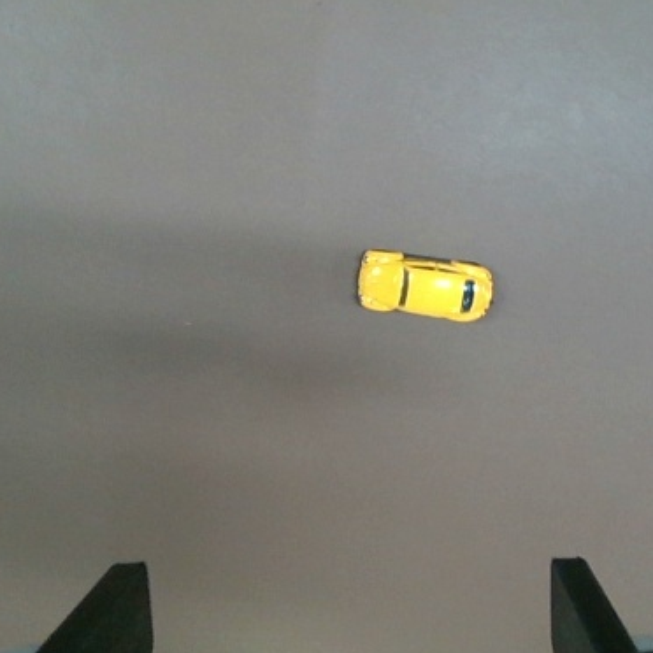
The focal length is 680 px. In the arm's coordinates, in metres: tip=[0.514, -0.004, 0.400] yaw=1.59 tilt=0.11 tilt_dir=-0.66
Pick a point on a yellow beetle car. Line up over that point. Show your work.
Yellow beetle car: pixel (422, 285)
Going straight down, the gripper lands at: (412, 304)
Error right in the picture ≈ 0.007 m
Error up in the picture ≈ 0.015 m
Picture right, in the arm's axes = (cos(yaw), sin(yaw)) = (cos(1.59), sin(1.59)) = (-0.019, 1.000)
Picture up, in the arm's axes = (-sin(yaw), cos(yaw)) = (-1.000, -0.019)
Move = error right · picture right + error up · picture up = 0.007 · (-0.019, 1.000) + 0.015 · (-1.000, -0.019) = (-0.015, 0.007) m
New position = tip + move = (0.514, -0.004) + (-0.015, 0.007) = (0.499, 0.003) m
Distance to move = √((-0.015)² + 0.007²) = 0.017 m
Lined up already (within 0.02 m)? 0.017 < 0.02, so yes
